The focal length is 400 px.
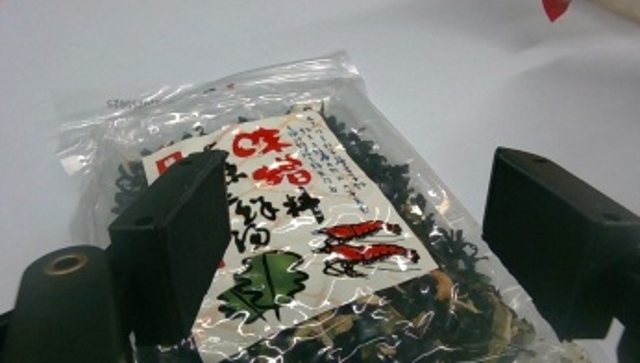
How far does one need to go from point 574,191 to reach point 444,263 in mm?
95

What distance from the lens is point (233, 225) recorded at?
17.2cm

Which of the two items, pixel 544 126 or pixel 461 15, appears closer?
pixel 544 126

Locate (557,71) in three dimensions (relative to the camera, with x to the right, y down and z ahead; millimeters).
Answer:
(195, -90, 324)

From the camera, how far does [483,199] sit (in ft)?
0.74

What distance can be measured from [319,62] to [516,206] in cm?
23.2

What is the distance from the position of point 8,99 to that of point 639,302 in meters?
0.33

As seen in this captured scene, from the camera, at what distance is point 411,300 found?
6.08 inches

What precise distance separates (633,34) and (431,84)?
242mm

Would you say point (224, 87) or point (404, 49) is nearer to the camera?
point (224, 87)

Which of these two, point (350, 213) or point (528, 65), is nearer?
point (350, 213)

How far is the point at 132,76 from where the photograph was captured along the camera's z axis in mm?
282

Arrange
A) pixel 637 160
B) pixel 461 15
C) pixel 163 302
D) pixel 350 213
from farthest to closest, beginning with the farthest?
pixel 461 15, pixel 637 160, pixel 350 213, pixel 163 302

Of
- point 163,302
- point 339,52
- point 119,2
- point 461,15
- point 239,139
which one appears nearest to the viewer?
point 163,302

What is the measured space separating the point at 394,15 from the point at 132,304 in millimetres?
358

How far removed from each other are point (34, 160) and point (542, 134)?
31.2cm

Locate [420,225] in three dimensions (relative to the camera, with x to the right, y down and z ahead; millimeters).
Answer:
(47, 20, 185)

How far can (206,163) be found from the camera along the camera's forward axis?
0.10m

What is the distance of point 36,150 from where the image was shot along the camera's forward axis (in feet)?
0.76

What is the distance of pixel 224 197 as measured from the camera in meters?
0.11

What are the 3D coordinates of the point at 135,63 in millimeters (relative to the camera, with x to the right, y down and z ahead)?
(-131, -84, 293)

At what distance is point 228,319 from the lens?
140 millimetres

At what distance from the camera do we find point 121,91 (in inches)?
10.62
